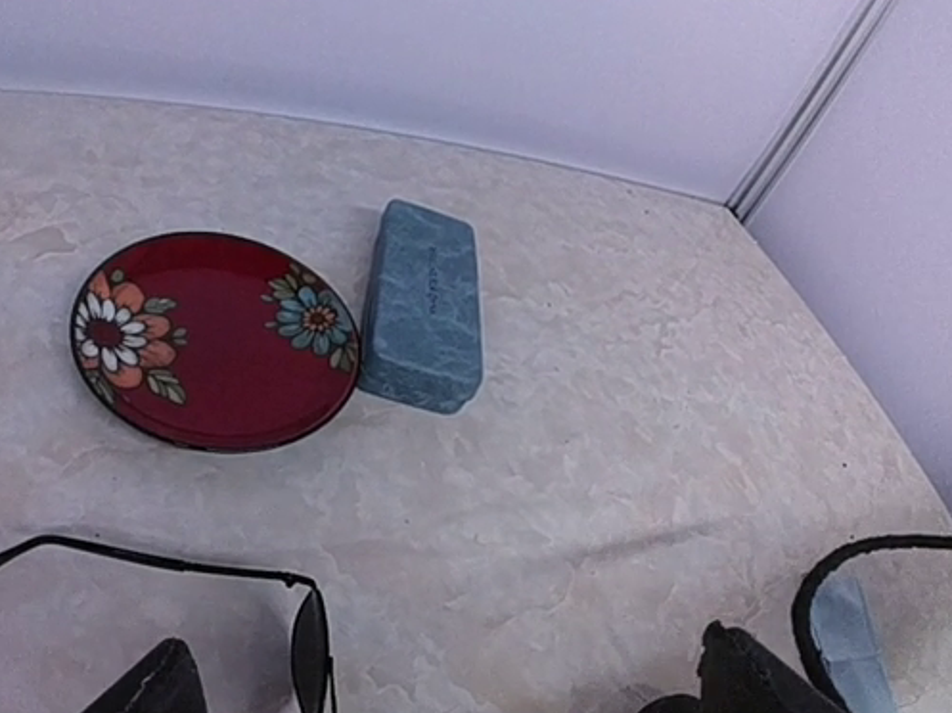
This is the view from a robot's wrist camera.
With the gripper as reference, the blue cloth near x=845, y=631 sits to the right.
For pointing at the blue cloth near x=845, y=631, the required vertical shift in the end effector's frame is down.
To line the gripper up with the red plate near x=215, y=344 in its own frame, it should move 12.5 cm left and 7.0 cm down.
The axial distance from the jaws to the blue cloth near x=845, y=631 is 19.2 cm.
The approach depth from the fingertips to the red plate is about 25.6 cm.
